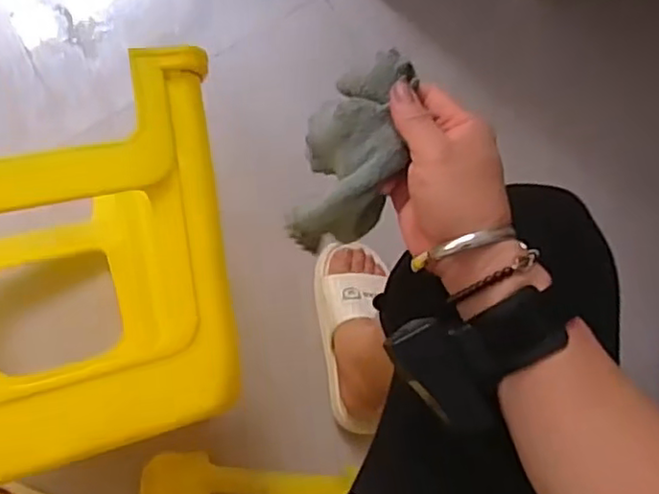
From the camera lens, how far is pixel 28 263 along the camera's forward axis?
2.401ft

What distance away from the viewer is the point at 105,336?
74.6 centimetres

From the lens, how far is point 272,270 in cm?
75.5

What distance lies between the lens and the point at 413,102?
379 millimetres

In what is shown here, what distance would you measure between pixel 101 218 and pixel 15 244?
0.343ft

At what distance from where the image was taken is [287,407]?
737 millimetres

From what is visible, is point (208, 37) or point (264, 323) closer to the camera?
point (264, 323)

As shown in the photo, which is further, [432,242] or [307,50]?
[307,50]

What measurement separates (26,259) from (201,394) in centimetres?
34.5

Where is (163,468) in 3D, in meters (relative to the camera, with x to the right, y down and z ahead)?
(-0.199, 0.264, 0.740)

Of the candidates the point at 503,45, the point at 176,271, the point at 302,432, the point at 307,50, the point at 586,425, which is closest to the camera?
the point at 586,425

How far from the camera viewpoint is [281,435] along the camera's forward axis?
0.734m

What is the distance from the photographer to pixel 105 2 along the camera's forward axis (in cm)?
83.5

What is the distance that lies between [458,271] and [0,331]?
56.3cm

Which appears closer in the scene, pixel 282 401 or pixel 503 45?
pixel 282 401

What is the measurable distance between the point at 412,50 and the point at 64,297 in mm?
530

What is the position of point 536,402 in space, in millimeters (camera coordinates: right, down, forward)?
(110, 84, 354)

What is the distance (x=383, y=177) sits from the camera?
387mm

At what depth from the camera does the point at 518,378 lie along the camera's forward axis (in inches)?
14.12

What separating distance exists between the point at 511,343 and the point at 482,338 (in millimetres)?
16

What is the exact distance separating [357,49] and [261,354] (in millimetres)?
394

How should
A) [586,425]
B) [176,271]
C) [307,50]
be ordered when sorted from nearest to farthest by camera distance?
1. [586,425]
2. [176,271]
3. [307,50]

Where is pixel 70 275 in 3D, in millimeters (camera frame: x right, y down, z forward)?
(-312, 35, 744)
